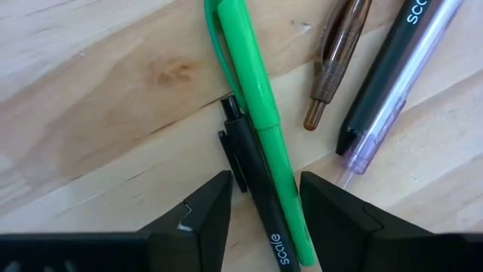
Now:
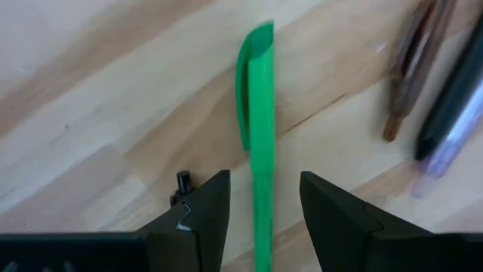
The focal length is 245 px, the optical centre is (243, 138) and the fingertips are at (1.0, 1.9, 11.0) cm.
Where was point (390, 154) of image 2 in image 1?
[312, 146]
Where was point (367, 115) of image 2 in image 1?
[289, 100]
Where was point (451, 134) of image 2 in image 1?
[371, 128]
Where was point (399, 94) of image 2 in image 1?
[322, 78]
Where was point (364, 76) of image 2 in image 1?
[289, 57]
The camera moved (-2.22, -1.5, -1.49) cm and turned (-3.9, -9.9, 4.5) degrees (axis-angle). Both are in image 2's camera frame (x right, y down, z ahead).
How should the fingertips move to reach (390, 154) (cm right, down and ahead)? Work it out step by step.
In image 1: (312, 146)
Lens distortion: small
With the camera's turn undone = (312, 146) rotated by (3.9, 9.9, -4.5) degrees = (360, 122)
Parallax in y = 122 − 154 = -32 px
Pixels from centre = 122 − 138 = -16 px
Depth = (focal length × move down − pixels from centre × move ahead) / parallax = (245 × (-1.5) − (-16) × (-1.49)) / (-32) = (-367.5 − 23.84) / (-32) = -391.34 / (-32) = 12.2 cm
Right of the camera = (x − centre x) × depth / focal length = (390 − 243) × 12.2 / 245 = 7.3 cm
Down from the camera = (y − centre y) × depth / focal length = (154 − 138) × 12.2 / 245 = 0.8 cm
From the fingertips = (right, down, depth) − fingertips = (7.3, 0.8, 12.2) − (1.0, 1.9, 11.0) = (6.3, -1.1, 1.2) cm
Between the fingers? no
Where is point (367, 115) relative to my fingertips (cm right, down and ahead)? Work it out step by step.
In image 1: (289, 100)
Lens distortion: small
With the camera's turn undone = (289, 100) rotated by (3.9, 9.9, -4.5) degrees = (332, 75)
Parallax in y = 75 − 115 = -40 px
Pixels from centre = 75 − 138 = -63 px
Depth = (focal length × move down − pixels from centre × move ahead) / parallax = (245 × (-1.5) − (-63) × (-1.49)) / (-40) = (-367.5 − 93.87) / (-40) = -461.37 / (-40) = 11.5 cm
Right of the camera = (x − centre x) × depth / focal length = (367 − 243) × 11.5 / 245 = 5.8 cm
Down from the camera = (y − centre y) × depth / focal length = (115 − 138) × 11.5 / 245 = -1.1 cm
From the fingertips = (right, down, depth) − fingertips = (5.8, -1.1, 11.5) − (1.0, 1.9, 11.0) = (4.8, -3.0, 0.5) cm
Between the fingers? no
